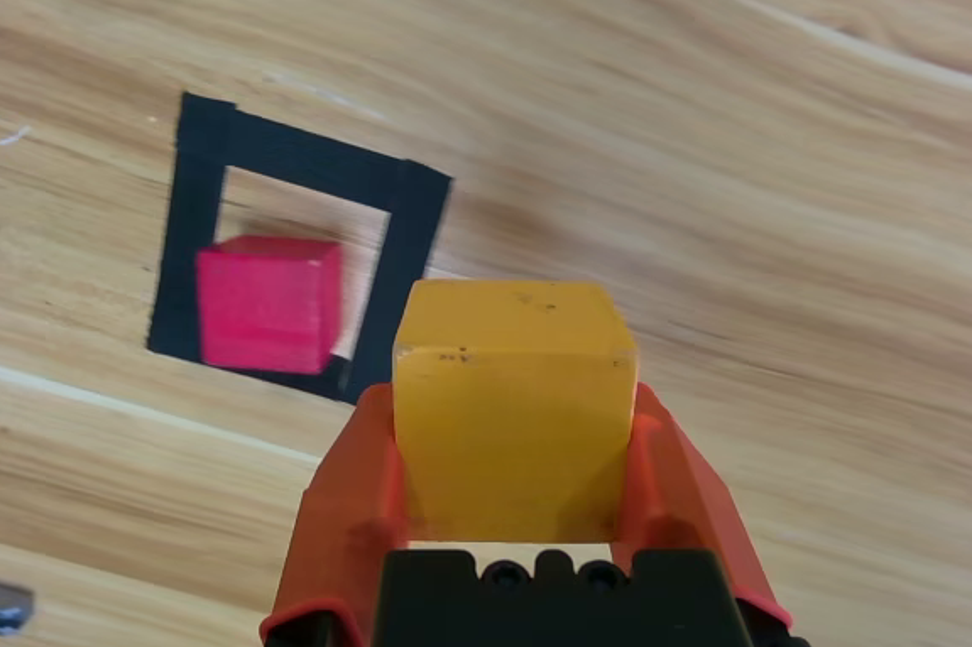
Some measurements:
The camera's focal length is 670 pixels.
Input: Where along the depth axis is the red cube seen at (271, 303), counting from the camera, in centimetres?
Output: 22 cm.
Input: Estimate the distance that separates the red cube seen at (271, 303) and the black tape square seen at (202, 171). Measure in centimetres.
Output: Best guess: 7 cm.
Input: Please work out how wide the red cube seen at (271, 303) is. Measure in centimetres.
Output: About 5 cm, judging by the image.
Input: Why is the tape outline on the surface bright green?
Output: It's black, not green.
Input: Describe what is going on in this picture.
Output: A gripper with orange-red fingers is holding a yellow cube above a wood-grain surface. To the left, a pinkish-red cube sits in a four-sided outline made of black tape, overlapping its lower left edge. A small part of a dark object shows at the lower left edge of the view.
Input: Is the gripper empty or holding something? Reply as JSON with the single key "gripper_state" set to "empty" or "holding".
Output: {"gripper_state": "holding"}
